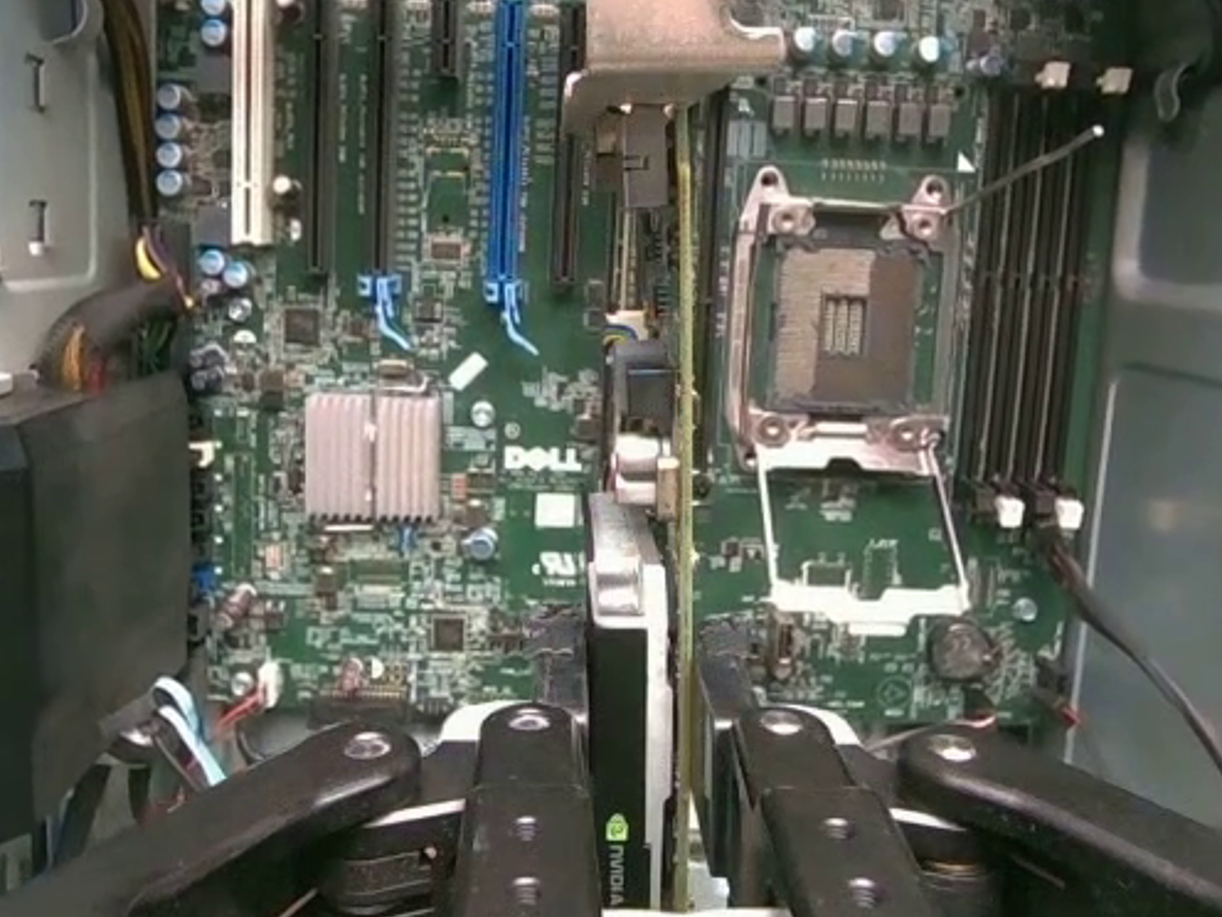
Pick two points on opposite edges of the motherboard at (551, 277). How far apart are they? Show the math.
Actual size ≈ 30.8 cm
Edge pixels: (195, 277), (1104, 277)
Apparent size = 1104 − 195 = 909 px
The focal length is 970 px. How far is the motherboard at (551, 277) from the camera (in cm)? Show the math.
Depth = focal length × actual size / apparent size = 970 × 30.8 / 909 = 32.9 cm
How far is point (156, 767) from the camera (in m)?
0.30
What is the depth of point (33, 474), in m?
0.22
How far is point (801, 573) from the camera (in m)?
0.34
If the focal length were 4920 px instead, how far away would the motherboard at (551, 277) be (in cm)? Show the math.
Depth = focal length × actual size / apparent size = 4920 × 30.8 / 909 = 166.7 cm
